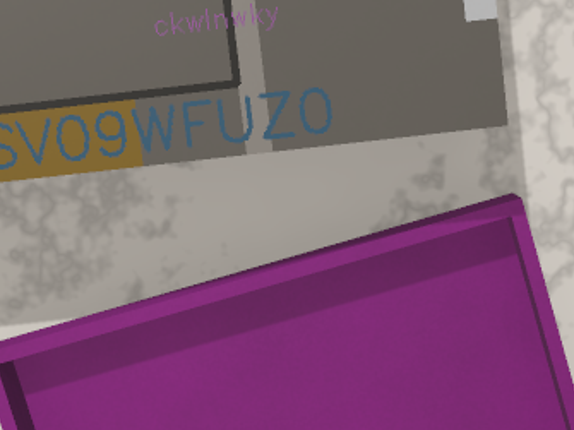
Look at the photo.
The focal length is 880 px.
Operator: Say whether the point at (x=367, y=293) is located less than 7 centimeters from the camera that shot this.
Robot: no
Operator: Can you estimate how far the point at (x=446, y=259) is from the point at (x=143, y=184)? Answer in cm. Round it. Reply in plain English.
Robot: Looks like 6 centimeters.
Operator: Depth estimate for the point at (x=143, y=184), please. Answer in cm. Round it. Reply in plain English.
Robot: Close to 18 centimeters.
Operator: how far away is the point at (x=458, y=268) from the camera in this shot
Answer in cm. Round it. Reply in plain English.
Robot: That's 17 centimeters.
